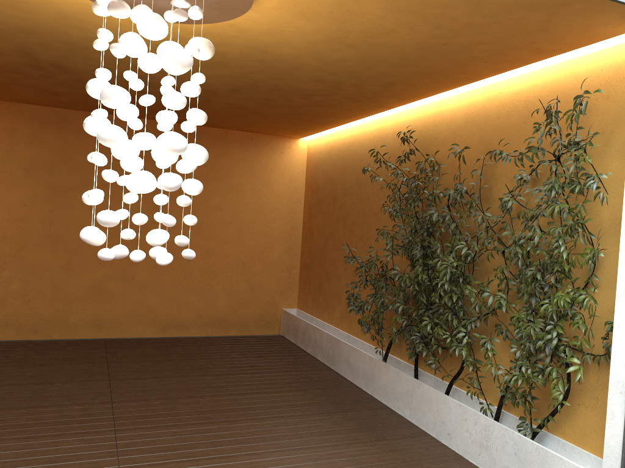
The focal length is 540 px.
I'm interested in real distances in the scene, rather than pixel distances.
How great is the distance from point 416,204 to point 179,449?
2.78 meters

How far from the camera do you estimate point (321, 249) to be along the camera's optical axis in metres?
7.57

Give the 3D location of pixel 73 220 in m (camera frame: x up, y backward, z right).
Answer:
(0.17, -7.09, -3.13)

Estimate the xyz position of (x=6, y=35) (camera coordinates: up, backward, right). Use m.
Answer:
(1.49, -4.06, -2.30)

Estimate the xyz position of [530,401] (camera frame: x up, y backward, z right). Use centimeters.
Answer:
(-115, -369, 148)

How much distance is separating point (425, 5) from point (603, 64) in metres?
1.36

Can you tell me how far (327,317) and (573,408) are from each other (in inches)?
158

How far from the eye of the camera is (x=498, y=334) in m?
4.00

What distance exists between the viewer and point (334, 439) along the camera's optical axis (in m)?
4.38

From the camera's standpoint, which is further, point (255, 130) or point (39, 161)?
point (255, 130)

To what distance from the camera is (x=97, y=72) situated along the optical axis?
2.67 meters

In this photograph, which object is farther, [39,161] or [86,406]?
[39,161]

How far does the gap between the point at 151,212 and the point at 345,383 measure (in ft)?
11.7

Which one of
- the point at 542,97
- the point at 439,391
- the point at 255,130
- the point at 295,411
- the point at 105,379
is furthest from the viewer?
the point at 255,130

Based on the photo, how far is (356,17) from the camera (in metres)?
3.25

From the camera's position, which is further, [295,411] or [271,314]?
[271,314]

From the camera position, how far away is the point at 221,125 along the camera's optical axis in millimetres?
7507

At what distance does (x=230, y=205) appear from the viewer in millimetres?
7868

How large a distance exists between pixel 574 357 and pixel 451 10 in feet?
6.90

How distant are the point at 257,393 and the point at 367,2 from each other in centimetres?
383

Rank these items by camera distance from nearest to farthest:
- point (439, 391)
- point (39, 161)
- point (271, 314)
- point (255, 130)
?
point (439, 391), point (39, 161), point (255, 130), point (271, 314)

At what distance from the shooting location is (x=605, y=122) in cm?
347

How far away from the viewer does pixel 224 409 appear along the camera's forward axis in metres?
4.89
